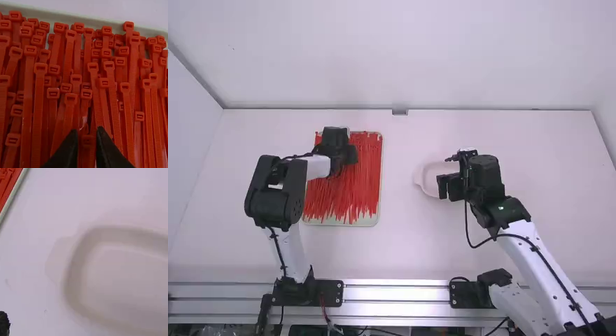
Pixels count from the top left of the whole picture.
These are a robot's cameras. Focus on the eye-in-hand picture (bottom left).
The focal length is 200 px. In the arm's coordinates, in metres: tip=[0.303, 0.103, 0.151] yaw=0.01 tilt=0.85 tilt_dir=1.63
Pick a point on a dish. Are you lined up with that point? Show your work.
Dish: pixel (140, 281)
Spot straight below the gripper: (115, 328)
Error right in the image ≈ 0.036 m
Error up in the image ≈ 0.062 m
Image right, in the arm's axes = (cos(yaw), sin(yaw)) = (cos(0.01), sin(0.01)) = (1.000, 0.010)
Image up, in the arm's axes = (-sin(yaw), cos(yaw)) = (-0.010, 1.000)
Move = error right · image right + error up · image up = 0.036 · (1.000, 0.010) + 0.062 · (-0.010, 1.000) = (0.035, 0.062) m
Target = tip + move = (0.303, 0.103) + (0.035, 0.062) = (0.338, 0.165) m
Distance to move = √(0.035² + 0.062²) = 0.071 m
Lined up (within 0.02 m)? 0.071 ≥ 0.02, so no
